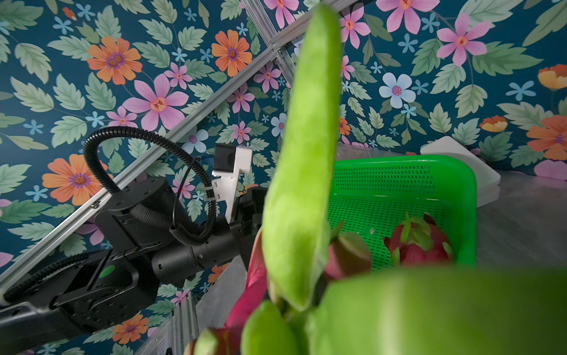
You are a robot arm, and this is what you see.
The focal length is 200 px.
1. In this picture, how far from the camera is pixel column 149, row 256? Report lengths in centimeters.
Roughly 23.1 centimeters from the viewpoint.
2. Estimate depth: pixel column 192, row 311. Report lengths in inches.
That's 24.3 inches.
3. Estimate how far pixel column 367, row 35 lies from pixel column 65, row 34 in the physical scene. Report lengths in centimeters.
About 64.2 centimeters.
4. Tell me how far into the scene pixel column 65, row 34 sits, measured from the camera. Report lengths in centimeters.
The camera is 42.0 centimeters from pixel column 65, row 34.
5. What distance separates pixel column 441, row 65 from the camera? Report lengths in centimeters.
36.8 centimeters, roughly.
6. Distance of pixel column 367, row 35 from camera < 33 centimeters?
Nope.
